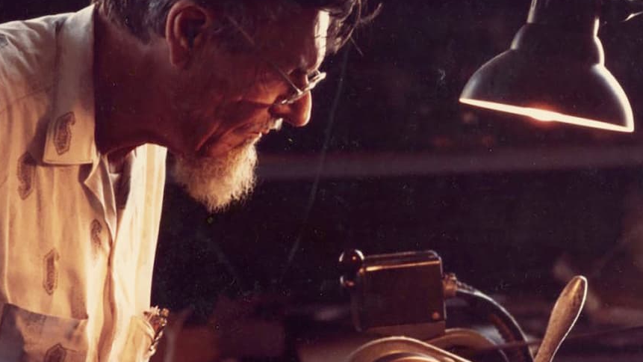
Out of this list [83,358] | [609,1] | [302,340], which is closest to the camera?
[609,1]

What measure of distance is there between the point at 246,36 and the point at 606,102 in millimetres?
489

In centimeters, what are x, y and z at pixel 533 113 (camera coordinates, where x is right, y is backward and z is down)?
(25, -115, -8)

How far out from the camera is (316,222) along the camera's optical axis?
8.55ft

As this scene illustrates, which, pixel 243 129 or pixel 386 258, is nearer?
pixel 386 258

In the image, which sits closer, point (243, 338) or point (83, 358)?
point (83, 358)

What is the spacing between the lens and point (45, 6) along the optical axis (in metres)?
2.38

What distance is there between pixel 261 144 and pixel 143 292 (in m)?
0.92

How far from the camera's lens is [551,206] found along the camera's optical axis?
2.65m

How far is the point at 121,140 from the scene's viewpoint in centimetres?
141

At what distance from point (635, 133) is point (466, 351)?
1.44 meters

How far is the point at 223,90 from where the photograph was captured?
53.7 inches

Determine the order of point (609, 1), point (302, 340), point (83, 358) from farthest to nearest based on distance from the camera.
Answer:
point (302, 340) > point (83, 358) > point (609, 1)

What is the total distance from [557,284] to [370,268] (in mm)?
1527

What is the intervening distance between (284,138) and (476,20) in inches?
23.2

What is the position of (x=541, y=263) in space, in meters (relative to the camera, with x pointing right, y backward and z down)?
(0.59, -2.64, 0.22)

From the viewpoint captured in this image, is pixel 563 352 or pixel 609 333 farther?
pixel 563 352

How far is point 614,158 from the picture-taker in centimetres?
247

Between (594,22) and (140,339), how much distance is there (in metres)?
0.82

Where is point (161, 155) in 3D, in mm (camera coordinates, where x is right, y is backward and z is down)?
(-274, -1660, -43)

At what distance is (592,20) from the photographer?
1.11 m

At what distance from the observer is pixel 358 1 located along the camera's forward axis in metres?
1.43

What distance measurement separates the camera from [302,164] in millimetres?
2439
